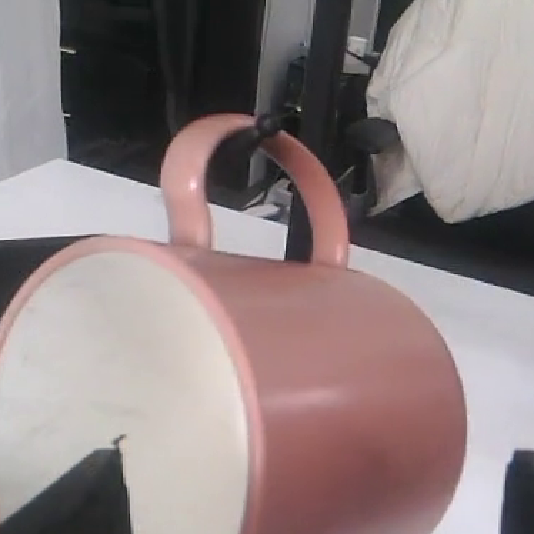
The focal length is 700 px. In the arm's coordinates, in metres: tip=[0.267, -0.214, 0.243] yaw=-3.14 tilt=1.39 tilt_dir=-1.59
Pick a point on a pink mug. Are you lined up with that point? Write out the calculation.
Pink mug: pixel (341, 414)
Spot straight below the gripper: (316, 532)
Offset right in the picture ≈ 0.004 m
Offset up in the picture ≈ 0.019 m
Picture right, in the arm's axes = (cos(yaw), sin(yaw)) = (cos(-3.14), sin(-3.14)) = (-1.000, -0.002)
Picture up, in the arm's axes = (-sin(yaw), cos(yaw)) = (0.002, -1.000)
Move = offset right × picture right + offset up × picture up = 0.004 × (-1.000, -0.002) + 0.019 × (0.002, -1.000) = (-0.004, -0.019) m
Goal = tip + move = (0.267, -0.214) + (-0.004, -0.019) = (0.263, -0.233) m
Length of the move = √((-0.004)² + (-0.019)²) = 0.019 m
Lined up (within 0.02 m)? 0.019 < 0.02, so yes
